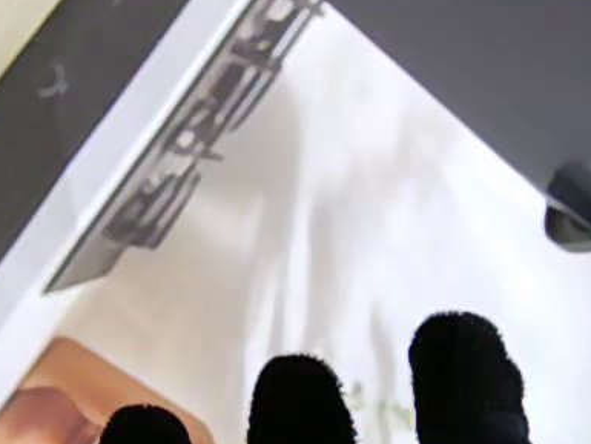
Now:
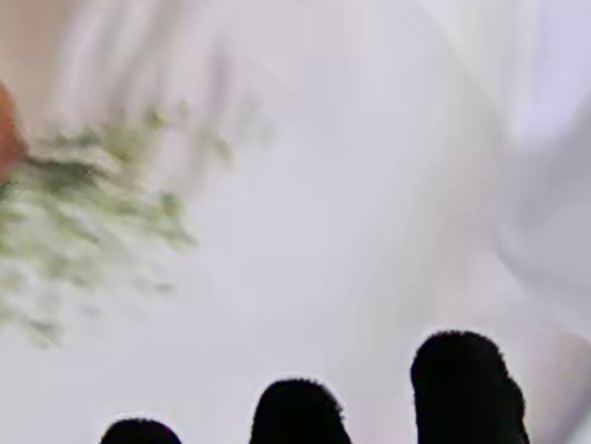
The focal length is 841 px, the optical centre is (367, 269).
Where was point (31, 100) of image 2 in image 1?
[223, 424]
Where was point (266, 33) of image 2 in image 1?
[412, 294]
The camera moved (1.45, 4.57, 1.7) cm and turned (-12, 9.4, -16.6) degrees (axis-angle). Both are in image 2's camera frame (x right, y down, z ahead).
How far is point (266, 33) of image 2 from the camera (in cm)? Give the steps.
Same point in image 1: (412, 294)
Lens distortion: small
With the camera's turn undone = (412, 294) rotated by (12, -9.4, 16.6) degrees = (291, 110)
Shift in y = 110 − 33 = 77 px
Pixels from centre = 110 − 269 = -159 px
Depth = (focal length × move down − pixels from centre × move ahead) ÷ shift = (841 × 4.57 − (-159) × 1.7) ÷ 77 = (3843.37 − (-270.3)) ÷ 77 = 4113.67 ÷ 77 = 53.4 cm
